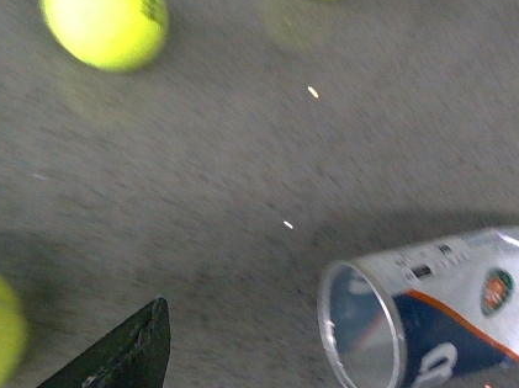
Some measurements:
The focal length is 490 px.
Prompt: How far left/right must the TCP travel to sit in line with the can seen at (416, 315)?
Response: Probably 3.7 centimetres right.

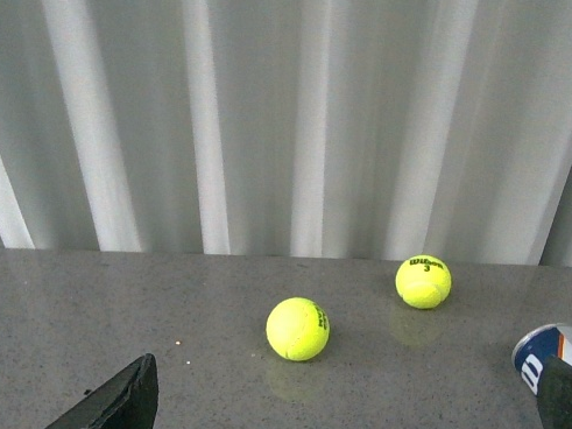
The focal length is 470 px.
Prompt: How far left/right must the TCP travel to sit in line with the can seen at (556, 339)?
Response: Probably 22.8 centimetres right.

